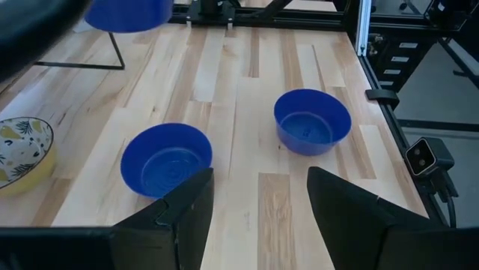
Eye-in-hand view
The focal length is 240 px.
Side of the yellow patterned bowl at 27,147 with respect to the end effector: left or right?
Left.

Would the tool's pointing direction hit within 2 inches of the mini bowl at 311,115?
No.

Along the viewing direction, how far away is the mini bowl at 311,115?
Around 17.3 inches.

how far forward along the gripper's pointing direction is the yellow patterned bowl at 27,147 relative to the finger tips
Around 9.3 inches.

